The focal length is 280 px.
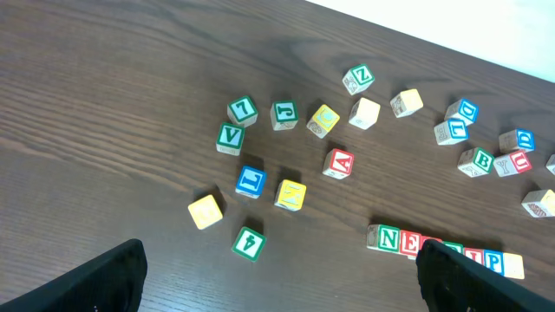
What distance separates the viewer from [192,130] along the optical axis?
1.231 ft

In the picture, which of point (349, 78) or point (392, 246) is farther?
point (349, 78)

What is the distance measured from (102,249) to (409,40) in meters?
0.552

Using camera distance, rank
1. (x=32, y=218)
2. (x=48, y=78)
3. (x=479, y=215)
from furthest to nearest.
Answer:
(x=479, y=215), (x=48, y=78), (x=32, y=218)

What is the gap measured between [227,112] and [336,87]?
0.174 meters

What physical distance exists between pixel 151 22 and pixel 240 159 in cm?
24.3

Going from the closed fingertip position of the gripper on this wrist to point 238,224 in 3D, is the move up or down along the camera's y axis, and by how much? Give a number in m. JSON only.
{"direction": "down", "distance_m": 0.052}

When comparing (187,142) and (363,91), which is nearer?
(187,142)

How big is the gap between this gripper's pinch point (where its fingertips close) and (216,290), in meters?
0.274

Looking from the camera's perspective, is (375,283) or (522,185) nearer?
(375,283)

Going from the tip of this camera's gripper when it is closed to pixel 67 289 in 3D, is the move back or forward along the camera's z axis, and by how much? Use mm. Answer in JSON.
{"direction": "back", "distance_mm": 33}

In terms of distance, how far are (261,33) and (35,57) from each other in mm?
305

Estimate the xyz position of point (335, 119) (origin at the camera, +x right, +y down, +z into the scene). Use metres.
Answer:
(0.075, -0.051, 0.382)

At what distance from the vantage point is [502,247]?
0.409 metres

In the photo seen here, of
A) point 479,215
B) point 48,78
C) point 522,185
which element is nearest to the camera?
point 48,78

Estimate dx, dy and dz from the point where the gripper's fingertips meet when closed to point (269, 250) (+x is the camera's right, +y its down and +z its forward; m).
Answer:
(-0.012, 0.083, 0.256)

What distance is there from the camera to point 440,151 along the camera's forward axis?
43.4 centimetres

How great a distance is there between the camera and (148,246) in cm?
32.9

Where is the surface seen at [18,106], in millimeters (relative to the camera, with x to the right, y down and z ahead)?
(-323, -62, 345)

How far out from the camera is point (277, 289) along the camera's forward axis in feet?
1.119

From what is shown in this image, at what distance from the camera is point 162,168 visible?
0.355 m

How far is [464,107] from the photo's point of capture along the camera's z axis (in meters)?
0.426

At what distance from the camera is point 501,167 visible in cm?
43.4

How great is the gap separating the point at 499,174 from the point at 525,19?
0.237 metres

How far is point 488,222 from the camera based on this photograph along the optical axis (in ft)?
1.365

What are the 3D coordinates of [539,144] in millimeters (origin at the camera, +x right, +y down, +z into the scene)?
(442, -21, 473)

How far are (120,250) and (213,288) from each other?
0.279 meters
